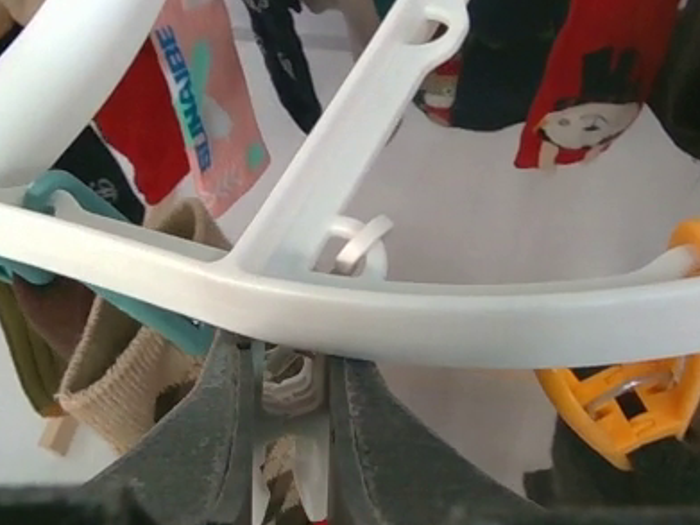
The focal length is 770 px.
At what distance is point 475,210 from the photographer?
66.7 centimetres

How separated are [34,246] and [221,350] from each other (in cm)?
4.7

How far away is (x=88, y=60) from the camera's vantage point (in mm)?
188

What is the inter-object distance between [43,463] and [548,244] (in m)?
0.448

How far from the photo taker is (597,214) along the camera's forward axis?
64.4cm

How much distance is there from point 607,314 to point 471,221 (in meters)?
0.549

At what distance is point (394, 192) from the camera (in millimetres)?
695

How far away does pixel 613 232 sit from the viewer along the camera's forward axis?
633mm

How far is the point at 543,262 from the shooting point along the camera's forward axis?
0.630 meters

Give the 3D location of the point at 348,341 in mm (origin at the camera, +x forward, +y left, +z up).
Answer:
(127, 1, -13)

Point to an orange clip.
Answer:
[623, 391]

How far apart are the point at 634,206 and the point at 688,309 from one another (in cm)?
55.2

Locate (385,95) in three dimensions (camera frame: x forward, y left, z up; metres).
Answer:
(0.160, -0.007, 0.034)

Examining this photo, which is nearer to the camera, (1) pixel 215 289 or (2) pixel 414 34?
(1) pixel 215 289

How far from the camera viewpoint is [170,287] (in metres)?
0.134

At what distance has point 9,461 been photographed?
0.621 m
